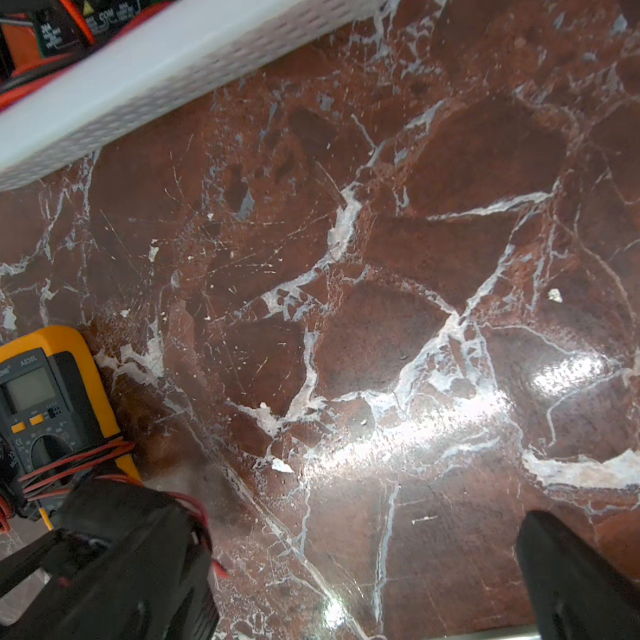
Operator: Tell me how to nudge the arm so it's aiming right at the basket near (122, 97). Use centimeters.
Robot: About 6.8 centimeters to the left and 9.4 centimeters up.
Operator: Give the horizontal offset in the image from the fingertips to the yellow-cased multimeter near (48, 395). Use centimeters.
Robot: Roughly 21.1 centimeters to the left for the yellow-cased multimeter near (48, 395).
Operator: depth from camera for the yellow-cased multimeter near (48, 395)
Use centimeters.
Robot: About 25.6 centimeters.
